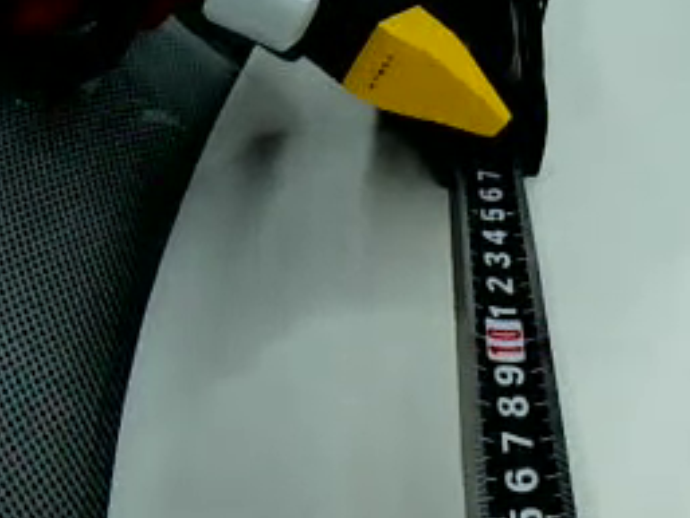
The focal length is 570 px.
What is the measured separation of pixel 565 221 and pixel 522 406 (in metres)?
0.08

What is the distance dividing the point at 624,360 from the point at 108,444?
0.634 ft

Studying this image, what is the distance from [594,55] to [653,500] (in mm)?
208

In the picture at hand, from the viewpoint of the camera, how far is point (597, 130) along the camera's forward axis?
209mm

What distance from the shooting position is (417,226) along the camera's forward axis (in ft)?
0.67

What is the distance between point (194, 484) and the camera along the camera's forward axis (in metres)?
0.17

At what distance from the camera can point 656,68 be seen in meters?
0.22

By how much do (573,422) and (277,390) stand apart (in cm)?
9.4

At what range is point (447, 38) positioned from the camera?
6.69 inches

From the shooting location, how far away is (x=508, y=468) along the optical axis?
11.5cm

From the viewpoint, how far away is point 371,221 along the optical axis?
0.21 meters

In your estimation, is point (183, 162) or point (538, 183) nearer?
point (538, 183)

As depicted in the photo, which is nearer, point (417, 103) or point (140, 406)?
point (417, 103)

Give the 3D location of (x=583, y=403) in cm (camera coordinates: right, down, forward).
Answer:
(6.4, 3.9, 14.1)

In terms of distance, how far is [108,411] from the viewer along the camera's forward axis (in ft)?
0.72

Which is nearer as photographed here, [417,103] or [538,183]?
[417,103]

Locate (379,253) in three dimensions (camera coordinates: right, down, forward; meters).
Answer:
(0.012, -0.002, 0.202)

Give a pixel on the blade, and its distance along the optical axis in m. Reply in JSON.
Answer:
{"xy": [508, 409], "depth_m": 0.126}
